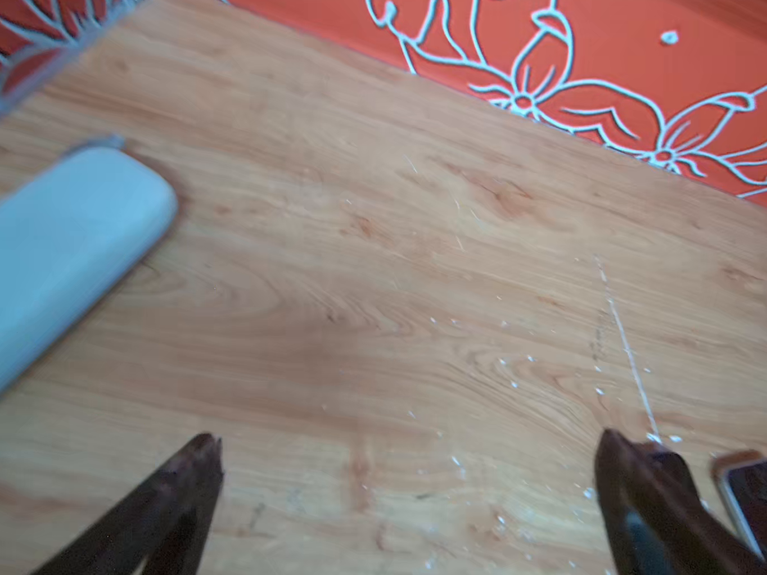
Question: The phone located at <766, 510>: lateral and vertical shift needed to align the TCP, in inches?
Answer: Right: 11.3 inches; down: 8.8 inches

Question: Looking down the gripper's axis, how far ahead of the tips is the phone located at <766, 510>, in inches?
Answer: 4.4 inches

